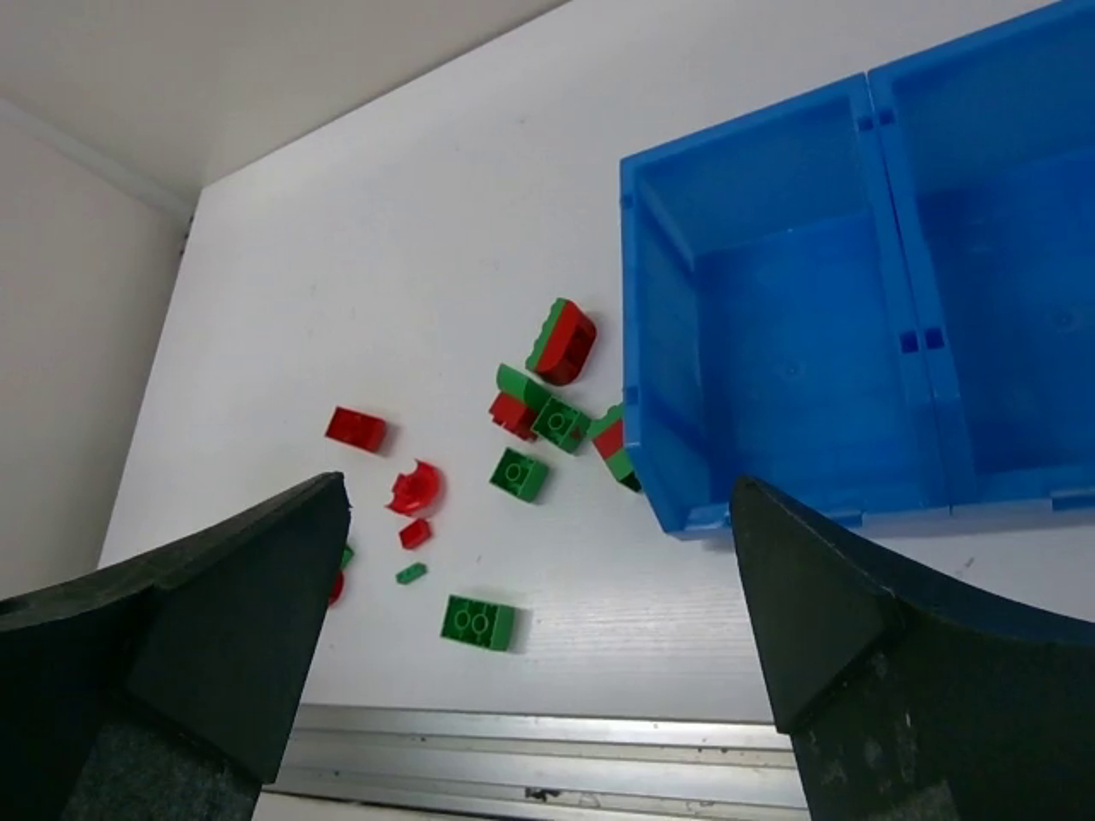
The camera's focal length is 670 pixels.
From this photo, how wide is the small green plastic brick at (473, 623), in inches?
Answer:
About 1.2 in
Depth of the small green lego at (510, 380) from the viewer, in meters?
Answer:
About 0.513 m
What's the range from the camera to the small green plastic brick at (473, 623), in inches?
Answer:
About 19.0 in
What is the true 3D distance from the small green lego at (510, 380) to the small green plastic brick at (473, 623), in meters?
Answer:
About 0.180 m
